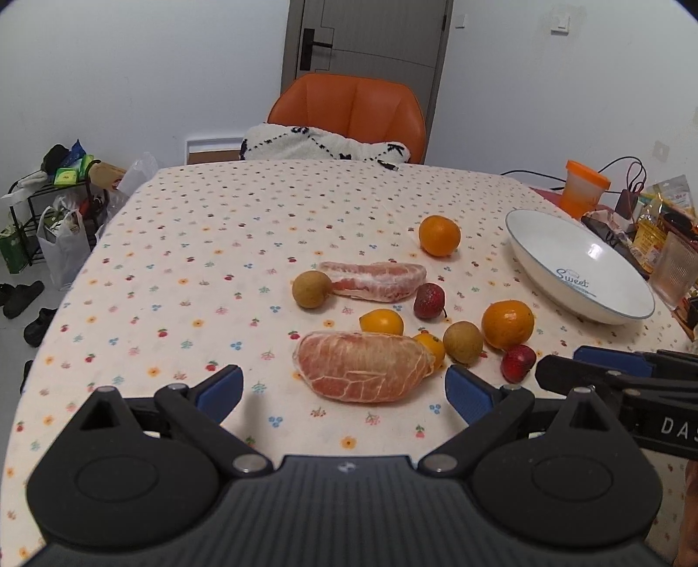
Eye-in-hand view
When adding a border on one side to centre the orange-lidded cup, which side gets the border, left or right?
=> Right.
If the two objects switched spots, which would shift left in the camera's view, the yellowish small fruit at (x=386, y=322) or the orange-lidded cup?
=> The orange-lidded cup.
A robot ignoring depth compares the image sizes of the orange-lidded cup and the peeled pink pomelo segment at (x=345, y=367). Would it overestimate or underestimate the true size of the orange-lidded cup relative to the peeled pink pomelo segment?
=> Underestimate.
